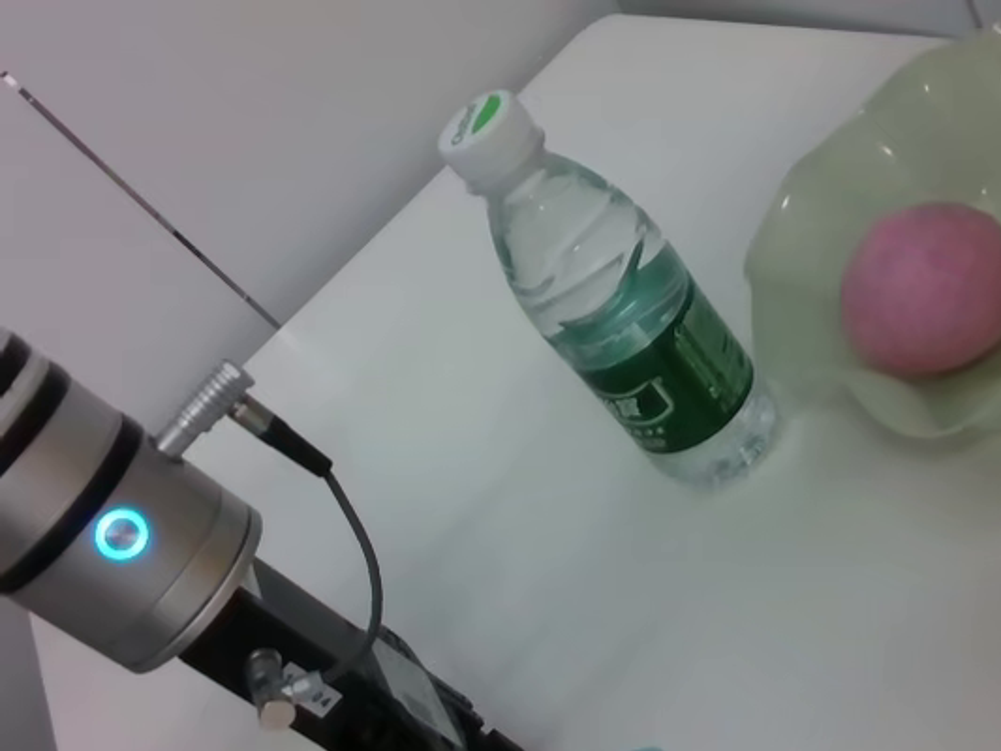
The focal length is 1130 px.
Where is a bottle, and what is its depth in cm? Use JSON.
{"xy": [594, 273], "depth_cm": 39.6}
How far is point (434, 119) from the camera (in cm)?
85.9
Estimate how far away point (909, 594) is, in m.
0.385
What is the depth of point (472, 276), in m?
0.703
